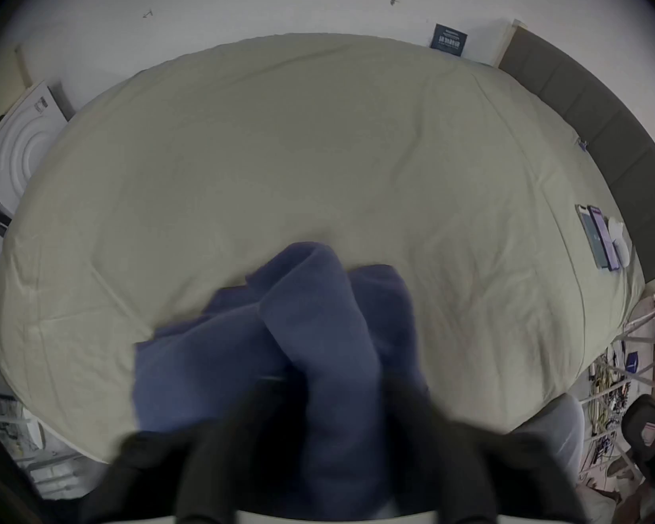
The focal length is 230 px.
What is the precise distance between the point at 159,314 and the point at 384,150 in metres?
0.29

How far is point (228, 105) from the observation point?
10.77 inches

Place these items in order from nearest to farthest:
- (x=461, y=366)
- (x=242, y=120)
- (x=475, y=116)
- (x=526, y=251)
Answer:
(x=461, y=366) → (x=526, y=251) → (x=242, y=120) → (x=475, y=116)

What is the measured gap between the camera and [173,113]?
0.27 meters

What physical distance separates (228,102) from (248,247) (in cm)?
27.3

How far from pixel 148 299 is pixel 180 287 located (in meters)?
0.04

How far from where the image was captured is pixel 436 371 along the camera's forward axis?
0.16 m

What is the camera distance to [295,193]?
213 mm

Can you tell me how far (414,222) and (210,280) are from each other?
19.5 cm

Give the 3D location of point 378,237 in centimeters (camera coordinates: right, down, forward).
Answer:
(4.6, -2.2, 19.9)

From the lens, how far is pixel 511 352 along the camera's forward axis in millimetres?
161

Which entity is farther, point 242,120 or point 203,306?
point 242,120

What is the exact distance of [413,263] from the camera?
0.19 m

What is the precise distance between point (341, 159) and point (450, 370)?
237 millimetres

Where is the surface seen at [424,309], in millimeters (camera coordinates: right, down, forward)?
(81, 40, 176)

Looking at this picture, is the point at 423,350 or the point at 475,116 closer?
the point at 423,350

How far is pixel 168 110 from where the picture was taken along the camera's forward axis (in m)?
0.28

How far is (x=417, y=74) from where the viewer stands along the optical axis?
0.36 metres

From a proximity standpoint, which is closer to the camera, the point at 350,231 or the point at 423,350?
the point at 423,350

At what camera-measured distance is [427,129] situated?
0.27m

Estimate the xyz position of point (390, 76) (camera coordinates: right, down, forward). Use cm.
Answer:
(12.2, -37.6, 34.1)

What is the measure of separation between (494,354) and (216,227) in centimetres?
28.7

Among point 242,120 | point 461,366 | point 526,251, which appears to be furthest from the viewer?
point 242,120
